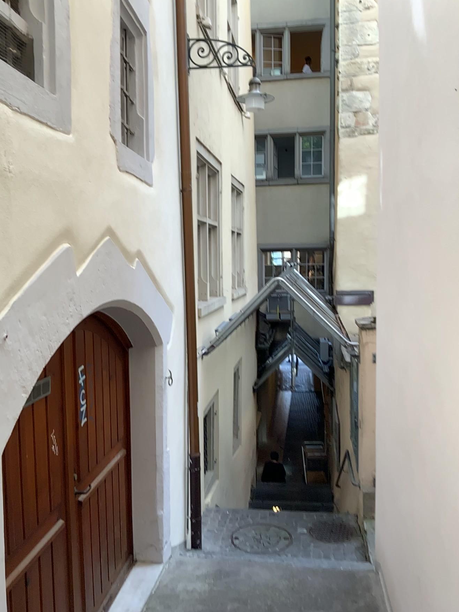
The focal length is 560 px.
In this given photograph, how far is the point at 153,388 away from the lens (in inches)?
173

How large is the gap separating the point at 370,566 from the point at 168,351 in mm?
2369

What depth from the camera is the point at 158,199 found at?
4392 mm

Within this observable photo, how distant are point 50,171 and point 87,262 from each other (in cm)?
58

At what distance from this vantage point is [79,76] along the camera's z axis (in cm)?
270

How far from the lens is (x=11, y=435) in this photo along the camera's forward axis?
98.3 inches

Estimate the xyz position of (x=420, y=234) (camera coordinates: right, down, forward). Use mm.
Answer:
(987, -373, 2878)

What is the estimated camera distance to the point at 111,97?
310 centimetres

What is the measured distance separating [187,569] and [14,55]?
386 centimetres

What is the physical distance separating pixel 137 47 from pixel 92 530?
10.5ft

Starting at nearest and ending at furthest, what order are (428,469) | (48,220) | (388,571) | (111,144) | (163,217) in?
1. (48,220)
2. (428,469)
3. (111,144)
4. (388,571)
5. (163,217)

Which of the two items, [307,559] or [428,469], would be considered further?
[307,559]

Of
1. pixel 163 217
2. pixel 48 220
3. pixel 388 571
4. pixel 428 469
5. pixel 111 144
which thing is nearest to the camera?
pixel 48 220

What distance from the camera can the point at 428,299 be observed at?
270cm

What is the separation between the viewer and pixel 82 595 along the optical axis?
349 cm

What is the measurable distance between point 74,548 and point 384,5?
4.24 m

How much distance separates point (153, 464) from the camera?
4.46m

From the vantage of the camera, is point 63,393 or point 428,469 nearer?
point 428,469

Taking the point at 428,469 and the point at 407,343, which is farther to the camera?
the point at 407,343

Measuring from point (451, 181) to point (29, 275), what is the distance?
5.60 feet

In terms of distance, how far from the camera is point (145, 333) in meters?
4.13

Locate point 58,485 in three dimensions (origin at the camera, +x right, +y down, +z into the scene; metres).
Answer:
(-0.95, 1.00, 3.12)

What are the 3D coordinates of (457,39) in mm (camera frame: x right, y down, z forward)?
(867, -1013, 2116)
